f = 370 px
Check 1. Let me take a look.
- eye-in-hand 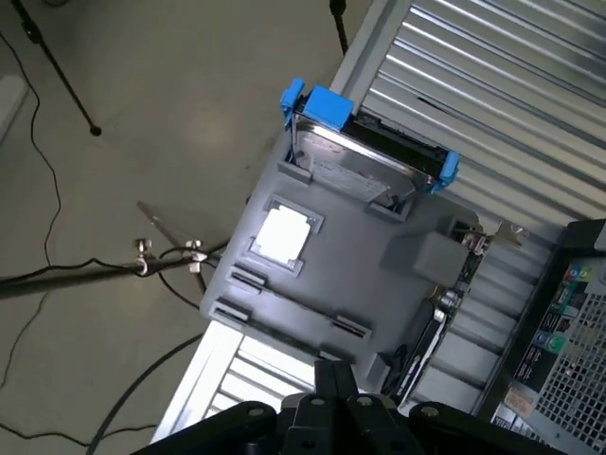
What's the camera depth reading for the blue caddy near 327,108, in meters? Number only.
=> 0.2
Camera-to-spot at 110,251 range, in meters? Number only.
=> 1.2
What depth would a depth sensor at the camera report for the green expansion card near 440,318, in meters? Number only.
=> 0.3
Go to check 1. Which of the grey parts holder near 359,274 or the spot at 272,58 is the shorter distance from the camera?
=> grey parts holder near 359,274
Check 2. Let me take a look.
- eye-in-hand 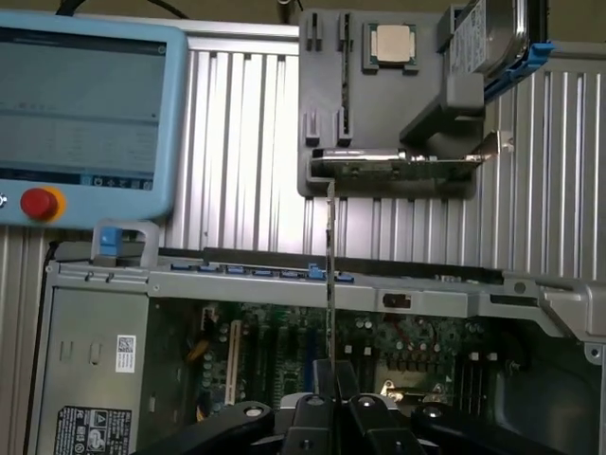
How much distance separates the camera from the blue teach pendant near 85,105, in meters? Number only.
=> 0.4
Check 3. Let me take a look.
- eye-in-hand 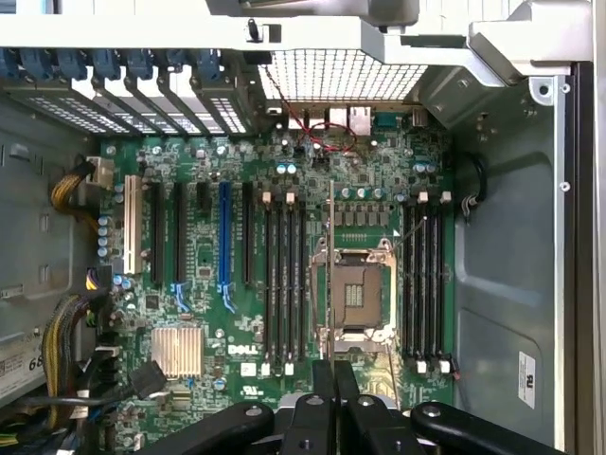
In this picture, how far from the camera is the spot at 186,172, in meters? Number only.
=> 0.3
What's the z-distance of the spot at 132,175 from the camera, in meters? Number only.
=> 0.3
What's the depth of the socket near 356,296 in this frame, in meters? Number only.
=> 0.3
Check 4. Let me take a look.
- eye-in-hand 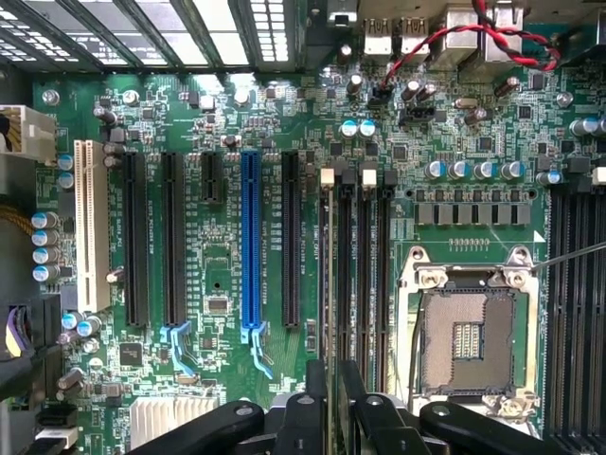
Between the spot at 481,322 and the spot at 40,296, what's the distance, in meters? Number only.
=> 0.2
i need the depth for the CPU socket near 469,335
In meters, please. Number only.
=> 0.2
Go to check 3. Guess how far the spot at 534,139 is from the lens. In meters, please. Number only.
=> 0.2
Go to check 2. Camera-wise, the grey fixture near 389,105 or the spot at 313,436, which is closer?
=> spot at 313,436
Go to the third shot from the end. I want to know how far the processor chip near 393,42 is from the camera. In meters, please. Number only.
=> 0.4
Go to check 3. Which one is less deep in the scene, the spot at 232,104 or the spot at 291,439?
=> spot at 291,439
